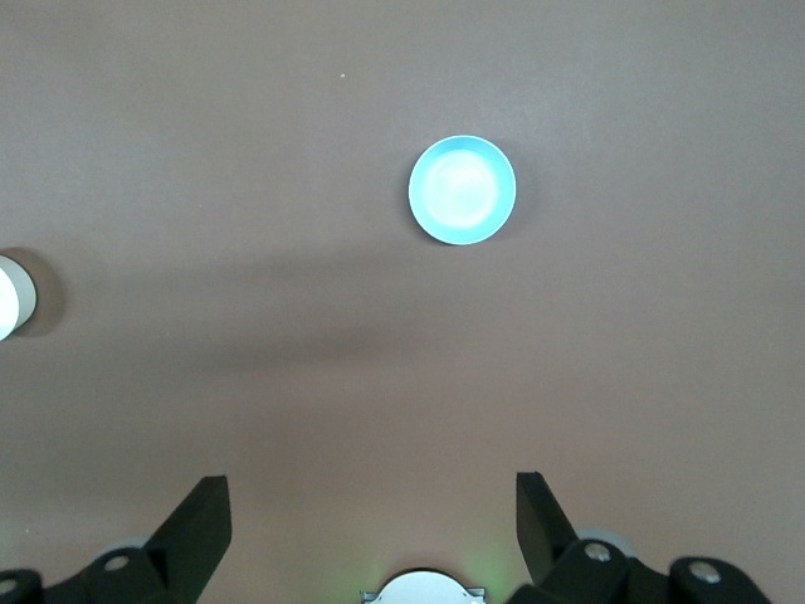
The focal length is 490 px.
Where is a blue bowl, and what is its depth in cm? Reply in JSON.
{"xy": [462, 190], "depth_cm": 58.0}
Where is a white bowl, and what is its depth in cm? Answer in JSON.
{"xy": [10, 297], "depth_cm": 58.5}
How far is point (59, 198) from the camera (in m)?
0.608
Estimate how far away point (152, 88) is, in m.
0.571
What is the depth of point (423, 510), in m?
0.684
